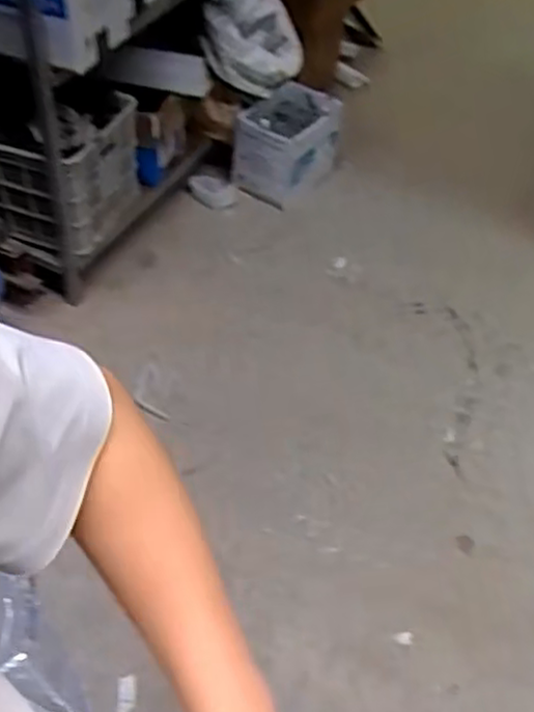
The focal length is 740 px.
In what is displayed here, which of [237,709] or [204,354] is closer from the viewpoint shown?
[237,709]

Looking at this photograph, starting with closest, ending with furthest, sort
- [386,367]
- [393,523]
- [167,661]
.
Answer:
[167,661], [393,523], [386,367]

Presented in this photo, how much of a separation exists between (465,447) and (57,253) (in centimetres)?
116.7

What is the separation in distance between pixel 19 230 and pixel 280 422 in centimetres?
83.8

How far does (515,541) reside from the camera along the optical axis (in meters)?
1.706

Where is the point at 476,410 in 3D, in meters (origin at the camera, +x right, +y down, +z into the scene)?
(0.534, 0.141, 1.906)

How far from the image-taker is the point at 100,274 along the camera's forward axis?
2121mm

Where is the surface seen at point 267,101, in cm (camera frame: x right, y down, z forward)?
(-0.2, -75.4, 225.8)

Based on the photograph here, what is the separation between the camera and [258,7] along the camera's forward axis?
7.649ft

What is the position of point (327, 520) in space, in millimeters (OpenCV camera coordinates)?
(136, 373, 1658)

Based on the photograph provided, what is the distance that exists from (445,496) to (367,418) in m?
0.274

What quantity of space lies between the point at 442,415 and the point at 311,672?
765 millimetres

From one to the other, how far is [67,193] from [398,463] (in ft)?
3.437

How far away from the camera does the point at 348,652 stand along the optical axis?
57.21 inches

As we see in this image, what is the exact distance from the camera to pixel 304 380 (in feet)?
6.462

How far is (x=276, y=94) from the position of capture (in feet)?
7.476

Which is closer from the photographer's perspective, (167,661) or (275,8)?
(167,661)

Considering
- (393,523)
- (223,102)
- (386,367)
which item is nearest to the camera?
(393,523)

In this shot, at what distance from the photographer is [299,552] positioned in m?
1.597

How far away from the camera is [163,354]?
6.033ft

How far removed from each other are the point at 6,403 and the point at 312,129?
2.226 meters

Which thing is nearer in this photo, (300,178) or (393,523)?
(393,523)

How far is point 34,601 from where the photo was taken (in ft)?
4.780
